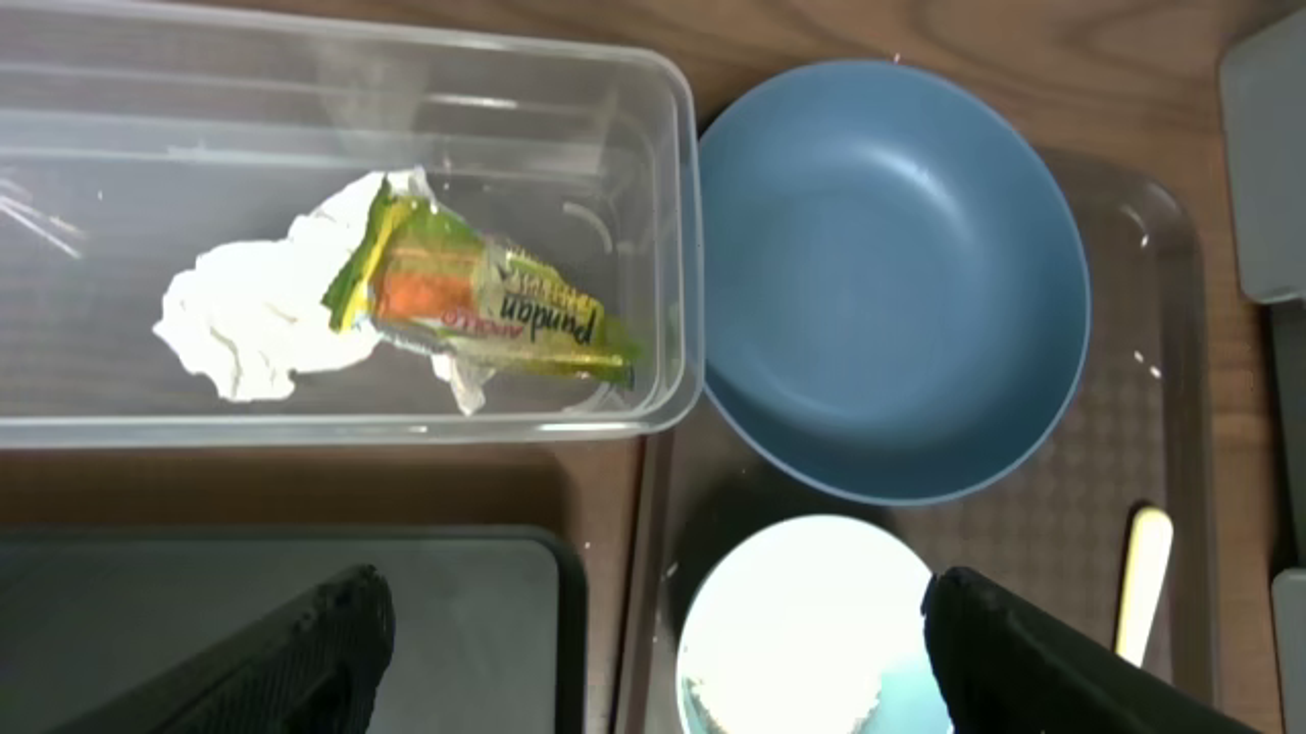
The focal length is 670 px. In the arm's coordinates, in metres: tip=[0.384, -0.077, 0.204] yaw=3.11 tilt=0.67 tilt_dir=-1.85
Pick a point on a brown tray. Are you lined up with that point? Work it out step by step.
Brown tray: pixel (1031, 531)
Going straight down, the gripper lands at: (564, 527)
Gap right in the picture ≈ 0.237 m
Gap up in the picture ≈ -0.002 m
Picture right, in the arm's axes = (cos(yaw), sin(yaw)) = (cos(3.11), sin(3.11)) = (-1.000, 0.032)
Picture up, in the arm's axes = (-sin(yaw), cos(yaw)) = (-0.032, -1.000)
Move = gap right × picture right + gap up × picture up = 0.237 × (-1.000, 0.032) + (-0.002) × (-0.032, -1.000) = (-0.237, 0.010) m
New position = tip + move = (0.384, -0.077) + (-0.237, 0.010) = (0.147, -0.067) m
Distance to move = √((-0.237)² + 0.010²) = 0.237 m
Lined up (within 0.02 m)? 0.237 ≥ 0.02, so no
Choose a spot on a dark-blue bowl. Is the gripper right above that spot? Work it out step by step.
Dark-blue bowl: pixel (894, 251)
Going straight down, the gripper lands at: (564, 527)
Gap right in the picture ≈ 0.167 m
Gap up in the picture ≈ 0.142 m
Picture right, in the arm's axes = (cos(yaw), sin(yaw)) = (cos(3.11), sin(3.11)) = (-1.000, 0.032)
Picture up, in the arm's axes = (-sin(yaw), cos(yaw)) = (-0.032, -1.000)
Move = gap right × picture right + gap up × picture up = 0.167 × (-1.000, 0.032) + 0.142 × (-0.032, -1.000) = (-0.172, -0.137) m
New position = tip + move = (0.384, -0.077) + (-0.172, -0.137) = (0.212, -0.214) m
Distance to move = √((-0.172)² + (-0.137)²) = 0.220 m
Lined up (within 0.02 m)? 0.220 ≥ 0.02, so no
